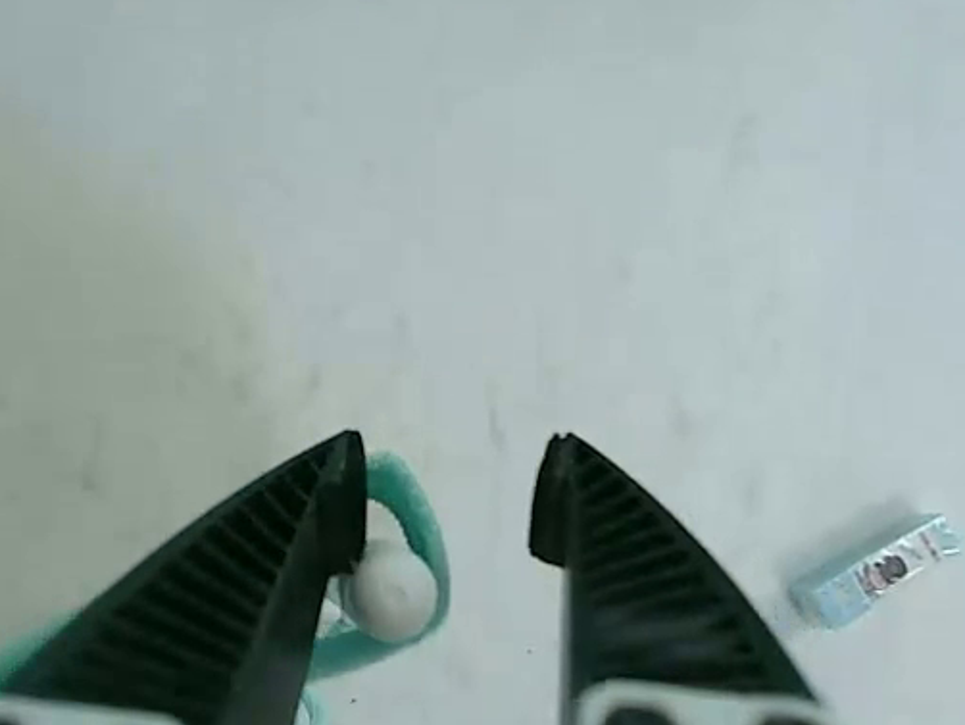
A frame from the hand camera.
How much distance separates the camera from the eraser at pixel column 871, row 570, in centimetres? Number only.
32.4
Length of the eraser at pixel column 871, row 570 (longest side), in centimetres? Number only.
6.9
